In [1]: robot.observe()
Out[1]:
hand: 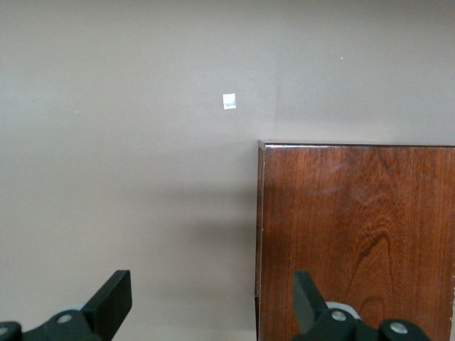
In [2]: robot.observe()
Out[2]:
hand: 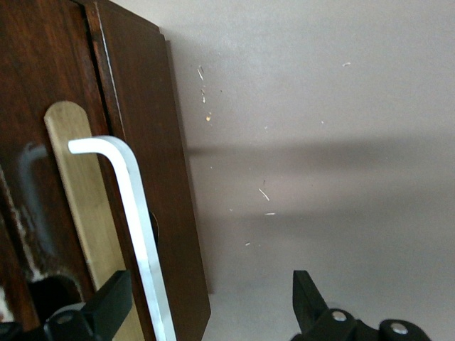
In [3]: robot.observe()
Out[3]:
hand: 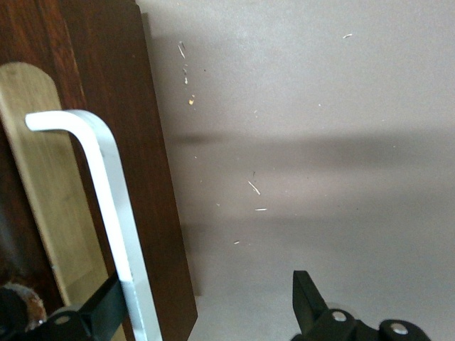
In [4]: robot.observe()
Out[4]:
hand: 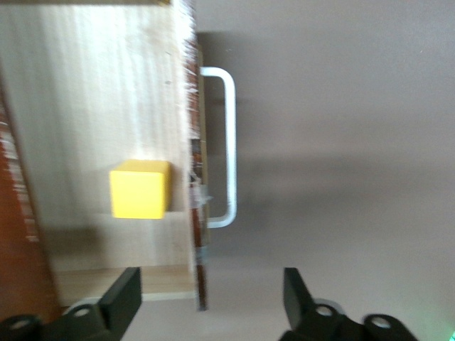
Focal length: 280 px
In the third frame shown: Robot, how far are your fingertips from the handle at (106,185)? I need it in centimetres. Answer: 8.3
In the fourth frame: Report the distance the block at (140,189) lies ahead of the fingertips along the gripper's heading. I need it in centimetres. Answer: 11.1
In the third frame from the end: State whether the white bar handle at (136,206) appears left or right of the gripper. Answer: left
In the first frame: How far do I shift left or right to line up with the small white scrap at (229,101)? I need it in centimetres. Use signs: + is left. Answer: -0.9
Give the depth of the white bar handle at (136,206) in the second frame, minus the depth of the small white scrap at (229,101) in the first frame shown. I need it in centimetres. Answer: -40.0
